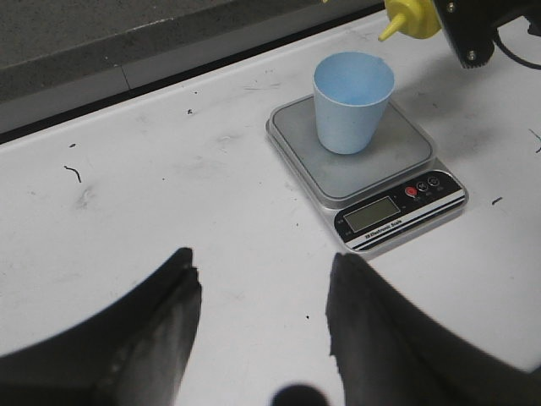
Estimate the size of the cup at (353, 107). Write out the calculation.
True size: about 9.9 cm
Edges: (353, 52), (353, 152)
Size in pixels = 152 - 52 = 100 px
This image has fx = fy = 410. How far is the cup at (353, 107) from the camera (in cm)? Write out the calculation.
Depth = focal length * true size / size in pixels = 410 * 9.9 / 100 = 40.6 cm
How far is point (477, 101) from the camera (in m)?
0.530
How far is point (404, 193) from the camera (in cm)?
42.6
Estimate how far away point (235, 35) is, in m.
0.564
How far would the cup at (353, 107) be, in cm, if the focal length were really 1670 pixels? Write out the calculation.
Depth = focal length * true size / size in pixels = 1670 * 9.9 / 100 = 165.3 cm
